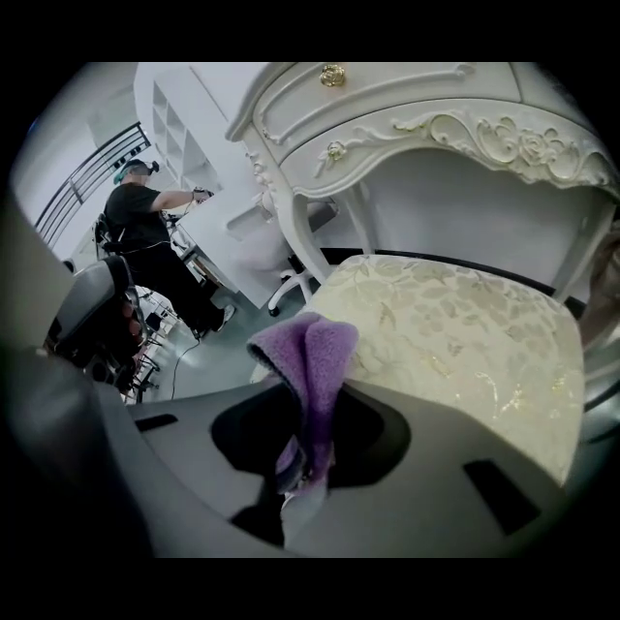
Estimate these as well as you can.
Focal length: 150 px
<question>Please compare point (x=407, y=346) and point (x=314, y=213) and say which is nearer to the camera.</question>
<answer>point (x=407, y=346)</answer>
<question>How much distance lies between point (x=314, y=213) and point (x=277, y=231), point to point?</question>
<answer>6.2 inches</answer>
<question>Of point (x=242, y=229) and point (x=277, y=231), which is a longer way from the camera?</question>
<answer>point (x=242, y=229)</answer>
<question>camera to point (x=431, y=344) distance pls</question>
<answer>3.5 inches</answer>
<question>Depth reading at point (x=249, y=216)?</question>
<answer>30.2 inches</answer>
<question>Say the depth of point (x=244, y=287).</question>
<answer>35.0 inches</answer>
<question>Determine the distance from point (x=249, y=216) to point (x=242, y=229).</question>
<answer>3.6 inches</answer>
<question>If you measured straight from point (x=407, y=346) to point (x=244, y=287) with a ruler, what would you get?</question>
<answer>37.6 inches</answer>
